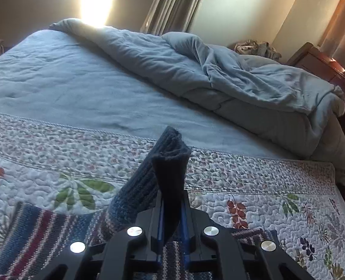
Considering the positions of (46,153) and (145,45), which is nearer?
(46,153)

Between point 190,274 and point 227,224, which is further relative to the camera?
point 227,224

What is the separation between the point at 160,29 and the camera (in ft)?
4.566

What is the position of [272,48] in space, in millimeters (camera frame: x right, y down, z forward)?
(1000, -927, 1509)

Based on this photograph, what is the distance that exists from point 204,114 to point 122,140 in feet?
1.201

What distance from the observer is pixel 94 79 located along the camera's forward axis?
27.04 inches

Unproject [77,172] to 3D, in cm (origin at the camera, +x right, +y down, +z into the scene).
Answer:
(-21.8, 7.2, 38.1)

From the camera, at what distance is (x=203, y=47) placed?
2.814ft

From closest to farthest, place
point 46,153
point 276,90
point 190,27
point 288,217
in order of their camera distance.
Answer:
point 46,153, point 288,217, point 276,90, point 190,27

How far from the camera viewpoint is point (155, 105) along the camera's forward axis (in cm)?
68.1

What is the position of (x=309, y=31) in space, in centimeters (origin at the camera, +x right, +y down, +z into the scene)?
(129.0, -104.7, 117.3)

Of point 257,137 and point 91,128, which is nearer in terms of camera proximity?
point 91,128

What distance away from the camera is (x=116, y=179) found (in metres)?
0.405

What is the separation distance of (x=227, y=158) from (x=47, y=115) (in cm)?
58.2

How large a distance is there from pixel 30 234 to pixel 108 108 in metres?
0.457

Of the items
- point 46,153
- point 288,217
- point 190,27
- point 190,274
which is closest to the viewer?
point 190,274

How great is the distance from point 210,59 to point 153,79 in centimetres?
29.0

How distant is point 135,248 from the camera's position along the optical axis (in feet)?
0.219

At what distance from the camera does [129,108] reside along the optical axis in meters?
0.623

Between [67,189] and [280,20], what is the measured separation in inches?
92.28

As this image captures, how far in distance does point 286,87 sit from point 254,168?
0.431 m

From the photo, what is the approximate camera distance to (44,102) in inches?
19.80

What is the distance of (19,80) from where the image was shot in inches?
20.47
